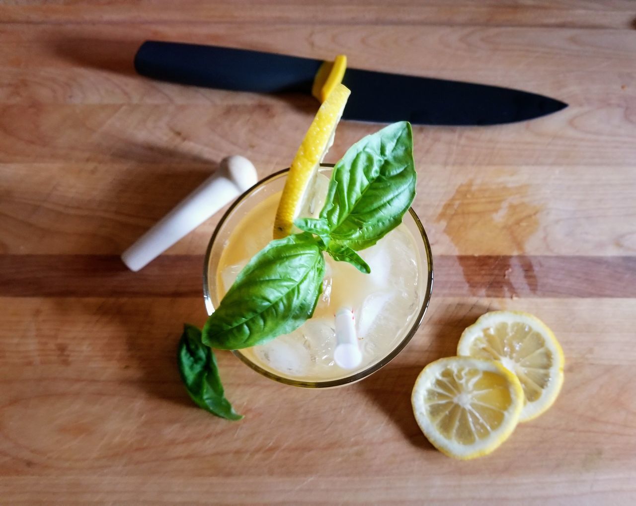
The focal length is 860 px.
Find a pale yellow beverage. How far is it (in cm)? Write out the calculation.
Location: (342, 288)
Opposite edges: (208, 265), (422, 317)
Span in the image = √((422 - 208)² + (317 - 265)²) = 220 px
Physical span ≈ 9.3 cm
Depth = focal length × physical span / span in the image = 860 × 9.3 / 220 = 36.4 cm
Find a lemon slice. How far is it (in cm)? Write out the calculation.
Location: (309, 161)
Opposite edges: (276, 238), (342, 84)
Span in the image = √((342 - 276)² + (238 - 84)²) = 168 px
Physical span ≈ 6.3 cm
Depth = focal length × physical span / span in the image = 860 × 6.3 / 168 = 32.2 cm
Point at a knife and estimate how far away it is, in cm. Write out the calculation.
Location: (360, 82)
Opposite edges: (135, 56), (561, 107)
Span in the image = √((561 - 135)² + (107 - 56)²) = 429 px
Physical span ≈ 20.6 cm
Depth = focal length × physical span / span in the image = 860 × 20.6 / 429 = 41.3 cm
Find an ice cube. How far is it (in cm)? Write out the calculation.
Location: (285, 355)
Opposite edges: (255, 346), (310, 363)
Span in the image = √((310 - 255)² + (363 - 346)²) = 58 px
Physical span ≈ 2.4 cm
Depth = focal length × physical span / span in the image = 860 × 2.4 / 58 = 35.6 cm
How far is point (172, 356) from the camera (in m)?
0.40
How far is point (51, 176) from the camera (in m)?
0.42
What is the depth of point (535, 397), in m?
0.39
